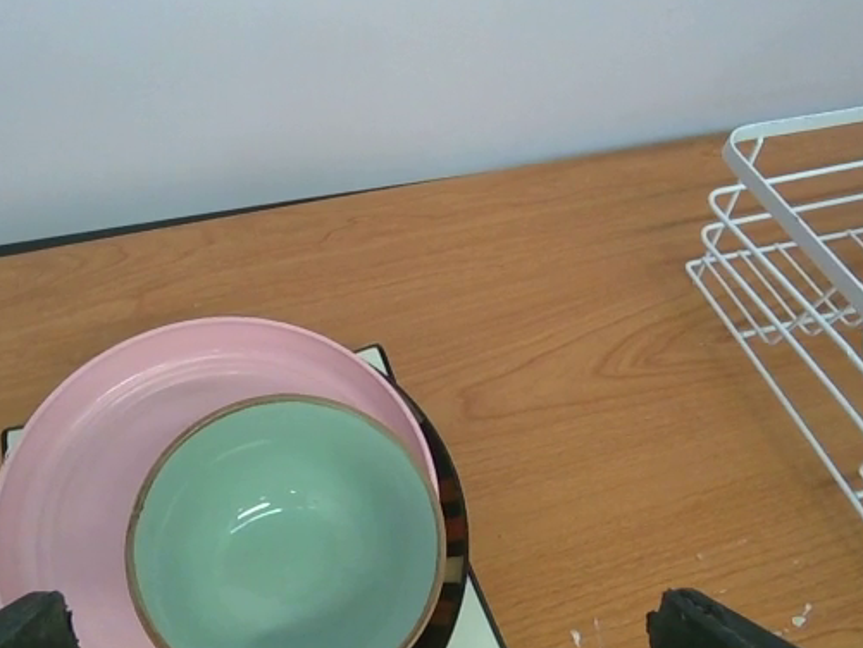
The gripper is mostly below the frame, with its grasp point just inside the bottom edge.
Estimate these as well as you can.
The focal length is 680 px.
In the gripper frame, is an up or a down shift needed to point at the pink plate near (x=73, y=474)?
In the gripper's frame, the vertical direction toward the pink plate near (x=73, y=474) is down.
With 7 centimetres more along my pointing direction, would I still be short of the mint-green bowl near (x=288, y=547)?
yes
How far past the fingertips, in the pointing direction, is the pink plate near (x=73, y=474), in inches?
Something like 7.9 inches.
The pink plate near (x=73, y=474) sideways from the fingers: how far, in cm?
Looks like 13.6 centimetres left.
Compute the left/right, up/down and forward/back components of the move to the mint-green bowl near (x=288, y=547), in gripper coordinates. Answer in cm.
Shift 2.9 centimetres left, 11.1 centimetres down and 16.0 centimetres forward.
